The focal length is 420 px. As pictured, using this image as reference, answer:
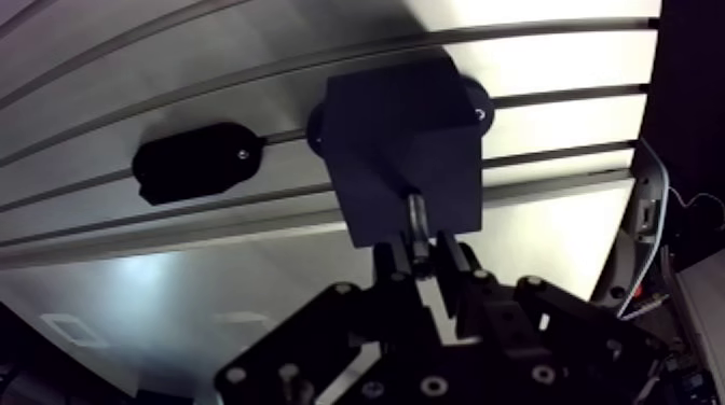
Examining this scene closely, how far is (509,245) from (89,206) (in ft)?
1.217

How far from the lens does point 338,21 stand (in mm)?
212

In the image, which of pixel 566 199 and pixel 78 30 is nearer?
pixel 78 30

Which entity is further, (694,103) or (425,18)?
(694,103)

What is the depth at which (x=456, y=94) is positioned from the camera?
0.197 metres

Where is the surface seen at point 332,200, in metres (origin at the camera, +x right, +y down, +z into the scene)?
(-0.011, -0.004, 0.312)

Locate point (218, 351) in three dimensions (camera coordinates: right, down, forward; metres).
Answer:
(-0.166, 0.188, 0.496)

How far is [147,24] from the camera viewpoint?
21.4 centimetres

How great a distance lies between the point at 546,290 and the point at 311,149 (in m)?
0.189

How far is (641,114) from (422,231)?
0.668 ft

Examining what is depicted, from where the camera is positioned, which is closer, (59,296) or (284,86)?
(284,86)

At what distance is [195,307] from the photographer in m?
0.416

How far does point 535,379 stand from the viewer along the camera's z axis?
0.258ft

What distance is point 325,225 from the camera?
318 millimetres

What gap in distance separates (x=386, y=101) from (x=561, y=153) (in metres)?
0.154

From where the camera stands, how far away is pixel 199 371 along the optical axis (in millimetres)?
551

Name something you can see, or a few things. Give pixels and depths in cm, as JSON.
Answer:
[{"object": "flat black oval holder", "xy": [194, 162], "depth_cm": 26.4}, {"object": "dark blue block", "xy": [401, 151], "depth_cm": 19.0}]

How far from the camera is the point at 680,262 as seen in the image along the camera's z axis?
75.64 inches
